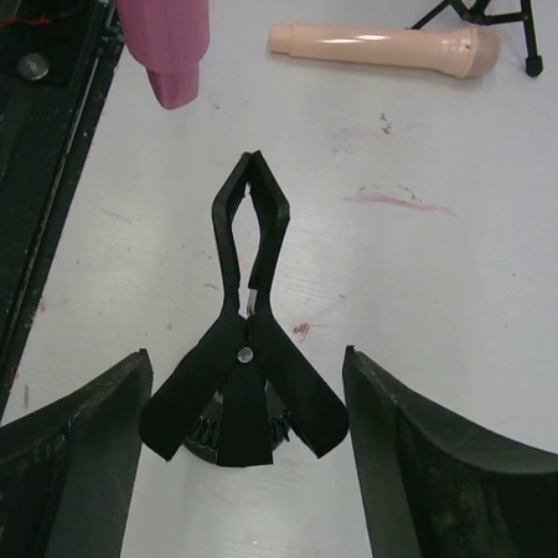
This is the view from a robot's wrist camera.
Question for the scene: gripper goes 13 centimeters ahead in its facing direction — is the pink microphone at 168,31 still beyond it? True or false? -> False
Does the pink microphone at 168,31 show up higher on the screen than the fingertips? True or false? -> True.
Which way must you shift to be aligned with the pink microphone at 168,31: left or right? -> Left, I think.
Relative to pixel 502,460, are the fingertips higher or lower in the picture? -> The fingertips are higher in the picture.
